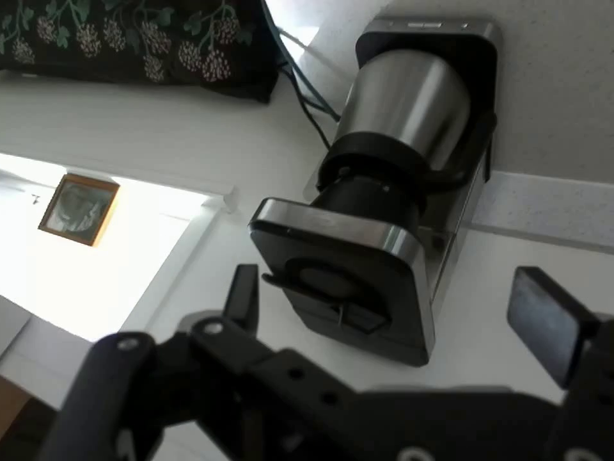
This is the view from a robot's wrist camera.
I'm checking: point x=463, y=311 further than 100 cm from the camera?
nope

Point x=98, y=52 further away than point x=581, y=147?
yep

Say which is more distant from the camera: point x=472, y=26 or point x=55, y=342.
point x=472, y=26

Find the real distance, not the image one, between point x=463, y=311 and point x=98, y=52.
108 cm

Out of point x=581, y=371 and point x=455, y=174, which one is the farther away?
point x=455, y=174

